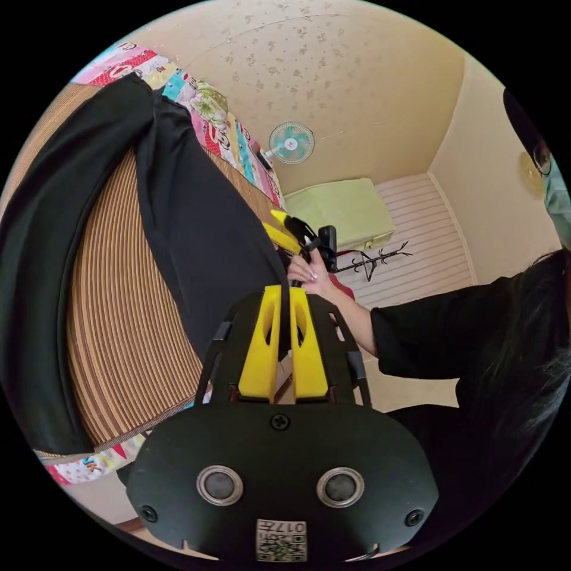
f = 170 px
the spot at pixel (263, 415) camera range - 1.9 in
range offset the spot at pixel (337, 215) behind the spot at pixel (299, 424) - 77.6 in
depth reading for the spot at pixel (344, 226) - 79.2 in
